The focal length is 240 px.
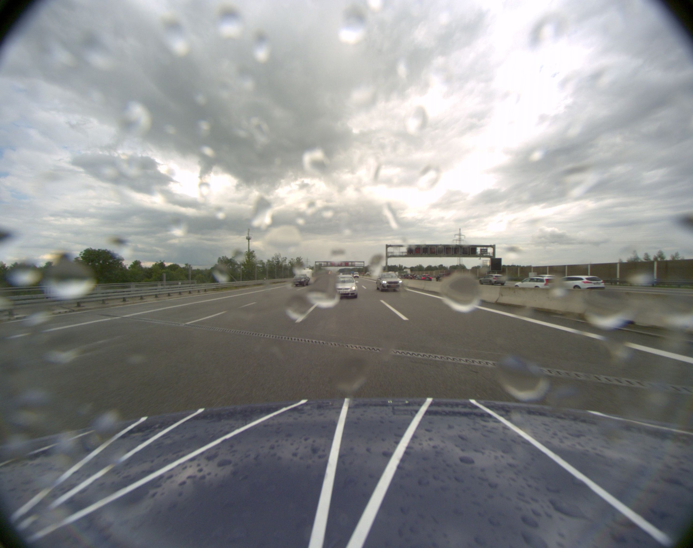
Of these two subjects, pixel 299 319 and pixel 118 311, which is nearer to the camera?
pixel 299 319

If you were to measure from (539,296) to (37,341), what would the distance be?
1588 cm

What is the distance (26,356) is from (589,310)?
1452cm

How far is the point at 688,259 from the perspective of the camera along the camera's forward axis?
984 inches

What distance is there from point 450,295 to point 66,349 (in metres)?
16.6

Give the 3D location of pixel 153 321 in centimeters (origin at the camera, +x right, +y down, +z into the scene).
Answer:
(-752, 172, 939)

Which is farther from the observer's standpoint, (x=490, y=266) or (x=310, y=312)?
(x=490, y=266)

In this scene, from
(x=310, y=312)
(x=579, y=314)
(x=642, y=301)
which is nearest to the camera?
(x=642, y=301)

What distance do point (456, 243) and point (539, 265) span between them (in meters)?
16.3

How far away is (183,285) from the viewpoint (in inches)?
911

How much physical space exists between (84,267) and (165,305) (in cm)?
6729

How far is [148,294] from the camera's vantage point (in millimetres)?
17541

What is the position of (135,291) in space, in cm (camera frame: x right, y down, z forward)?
(-1461, 100, 1671)

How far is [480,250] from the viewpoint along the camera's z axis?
57.1 meters

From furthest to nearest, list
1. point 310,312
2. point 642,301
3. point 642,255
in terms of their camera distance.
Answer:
point 642,255, point 310,312, point 642,301

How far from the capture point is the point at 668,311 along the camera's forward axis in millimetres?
5514

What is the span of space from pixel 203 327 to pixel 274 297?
32.1ft

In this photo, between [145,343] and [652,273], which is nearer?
[145,343]

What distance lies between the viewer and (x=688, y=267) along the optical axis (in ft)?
81.8

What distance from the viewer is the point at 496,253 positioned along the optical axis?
56.9 meters

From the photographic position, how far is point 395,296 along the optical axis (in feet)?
53.5

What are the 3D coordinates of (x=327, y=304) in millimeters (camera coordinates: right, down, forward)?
(-1109, 1520, 13207)

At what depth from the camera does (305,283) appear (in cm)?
3425
